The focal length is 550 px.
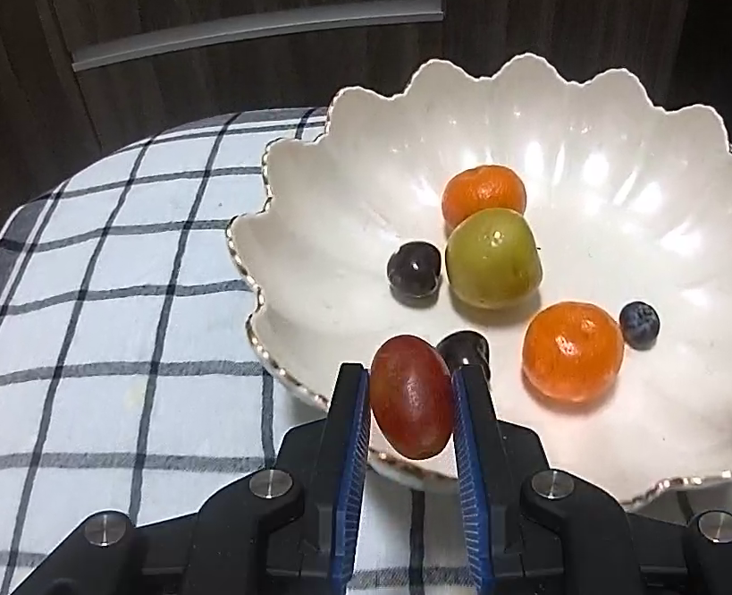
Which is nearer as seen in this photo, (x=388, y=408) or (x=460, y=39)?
(x=388, y=408)

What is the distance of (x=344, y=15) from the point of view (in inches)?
28.46

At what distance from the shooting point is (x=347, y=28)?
0.73 metres

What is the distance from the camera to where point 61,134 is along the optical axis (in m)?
0.82

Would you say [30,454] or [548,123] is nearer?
[30,454]

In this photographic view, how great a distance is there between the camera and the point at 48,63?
2.358 feet

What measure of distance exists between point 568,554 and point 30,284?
0.35 meters

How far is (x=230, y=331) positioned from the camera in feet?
0.93

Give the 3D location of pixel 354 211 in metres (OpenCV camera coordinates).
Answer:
(-0.007, -0.048, 0.303)

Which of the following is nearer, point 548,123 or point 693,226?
point 693,226

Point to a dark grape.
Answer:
[466, 347]

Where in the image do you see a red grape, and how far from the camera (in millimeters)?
[411,404], 116 millimeters

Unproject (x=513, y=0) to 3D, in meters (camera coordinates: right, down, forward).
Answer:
(0.217, -0.442, 0.714)

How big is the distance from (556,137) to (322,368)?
0.700ft

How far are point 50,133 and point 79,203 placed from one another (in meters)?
0.61

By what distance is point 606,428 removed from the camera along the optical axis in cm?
21.9

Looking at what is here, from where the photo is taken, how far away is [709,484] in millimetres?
143

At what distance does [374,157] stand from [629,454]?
0.21m

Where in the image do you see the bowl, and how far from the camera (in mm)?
(731, 204), 253 mm

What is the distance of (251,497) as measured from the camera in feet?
0.25
